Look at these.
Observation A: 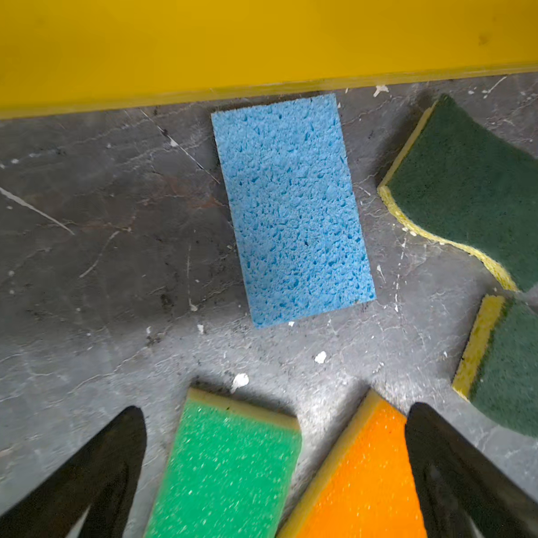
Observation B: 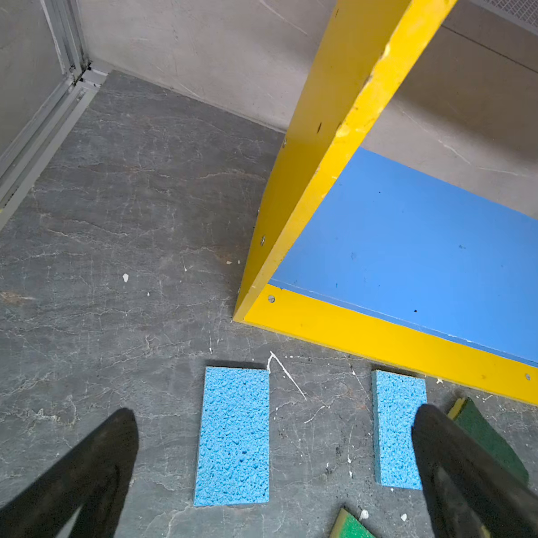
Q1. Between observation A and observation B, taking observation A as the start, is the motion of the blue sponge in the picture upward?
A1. no

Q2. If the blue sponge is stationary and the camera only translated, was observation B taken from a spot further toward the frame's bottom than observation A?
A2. no

